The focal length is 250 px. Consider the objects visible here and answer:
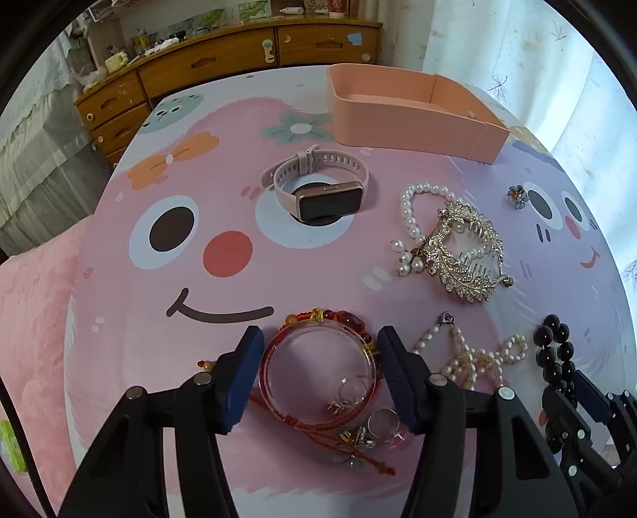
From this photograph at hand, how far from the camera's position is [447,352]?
12.1 centimetres

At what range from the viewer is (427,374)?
0.078m

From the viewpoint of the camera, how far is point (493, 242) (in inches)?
5.59

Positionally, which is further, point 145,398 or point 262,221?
point 262,221

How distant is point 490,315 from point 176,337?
197 millimetres

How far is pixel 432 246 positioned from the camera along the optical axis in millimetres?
141

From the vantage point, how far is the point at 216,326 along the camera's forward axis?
129mm

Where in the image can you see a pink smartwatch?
[318,187]

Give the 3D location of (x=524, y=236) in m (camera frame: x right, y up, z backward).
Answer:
(0.183, 0.030, -0.158)

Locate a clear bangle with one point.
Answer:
(318, 398)

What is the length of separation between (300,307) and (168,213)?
13.4 cm

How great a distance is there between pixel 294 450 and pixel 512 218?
24.3cm

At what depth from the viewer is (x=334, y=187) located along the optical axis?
0.142 m

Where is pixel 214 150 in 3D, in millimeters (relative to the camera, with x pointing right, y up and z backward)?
(-99, 116, -202)

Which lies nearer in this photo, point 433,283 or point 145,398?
point 145,398

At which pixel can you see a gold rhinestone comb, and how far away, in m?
[466, 247], 0.151 m

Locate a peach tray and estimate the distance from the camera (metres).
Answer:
(405,119), 0.168 metres

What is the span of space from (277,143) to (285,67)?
27.38 inches

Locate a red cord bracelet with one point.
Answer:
(339,318)

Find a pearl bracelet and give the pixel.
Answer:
(414, 199)

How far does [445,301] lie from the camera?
0.440ft

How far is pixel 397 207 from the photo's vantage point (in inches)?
6.55
